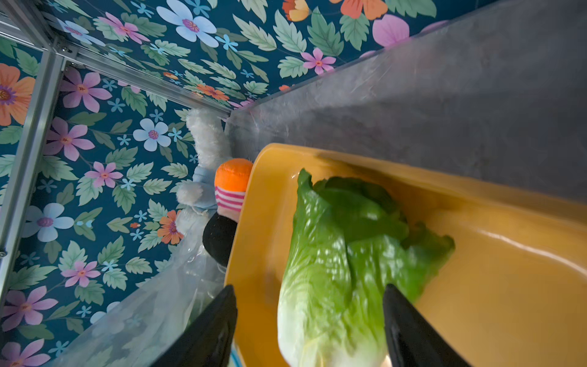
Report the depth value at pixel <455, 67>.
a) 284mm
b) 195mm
b)
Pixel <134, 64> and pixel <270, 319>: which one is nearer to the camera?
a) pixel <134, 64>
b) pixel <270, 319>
b)
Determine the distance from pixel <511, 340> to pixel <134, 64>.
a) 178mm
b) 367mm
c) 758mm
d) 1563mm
c)
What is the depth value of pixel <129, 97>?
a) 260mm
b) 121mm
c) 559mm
c)
